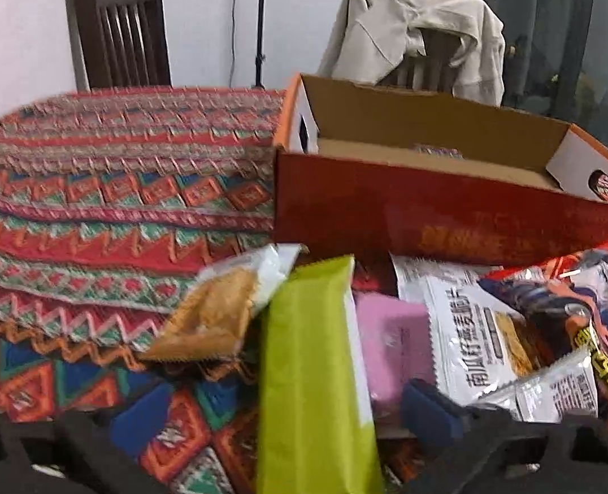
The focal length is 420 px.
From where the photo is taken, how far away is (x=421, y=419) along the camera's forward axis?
11.9 centimetres

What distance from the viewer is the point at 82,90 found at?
0.729 metres

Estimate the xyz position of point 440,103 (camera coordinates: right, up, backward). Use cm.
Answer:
(14.6, 15.5, -41.8)

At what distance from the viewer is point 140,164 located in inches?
14.50

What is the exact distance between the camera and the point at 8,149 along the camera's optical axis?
1.314 ft

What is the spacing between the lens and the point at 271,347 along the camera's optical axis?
0.170 m

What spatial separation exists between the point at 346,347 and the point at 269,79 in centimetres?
175.5

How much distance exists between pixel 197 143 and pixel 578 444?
411 mm

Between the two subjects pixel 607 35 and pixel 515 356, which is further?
pixel 607 35

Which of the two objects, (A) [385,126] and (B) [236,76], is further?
(B) [236,76]

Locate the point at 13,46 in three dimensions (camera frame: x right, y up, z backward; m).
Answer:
(-0.446, 0.327, -0.489)

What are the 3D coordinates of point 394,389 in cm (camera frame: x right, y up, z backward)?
(3.6, -5.6, -15.9)

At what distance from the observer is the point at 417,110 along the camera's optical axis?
42.6 centimetres

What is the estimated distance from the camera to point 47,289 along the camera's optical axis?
219 millimetres

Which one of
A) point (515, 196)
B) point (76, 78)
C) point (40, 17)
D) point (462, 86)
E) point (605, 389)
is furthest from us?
point (462, 86)

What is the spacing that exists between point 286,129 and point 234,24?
1574 mm

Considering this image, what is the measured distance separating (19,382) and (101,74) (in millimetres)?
733

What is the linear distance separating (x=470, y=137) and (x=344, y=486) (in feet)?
1.367

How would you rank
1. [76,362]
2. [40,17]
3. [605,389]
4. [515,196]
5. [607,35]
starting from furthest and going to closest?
[607,35] → [40,17] → [515,196] → [76,362] → [605,389]

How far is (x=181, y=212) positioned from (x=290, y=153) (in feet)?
0.380

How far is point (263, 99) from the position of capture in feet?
1.874

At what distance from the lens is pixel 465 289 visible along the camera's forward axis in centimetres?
17.9

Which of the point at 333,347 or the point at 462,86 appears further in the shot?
the point at 462,86
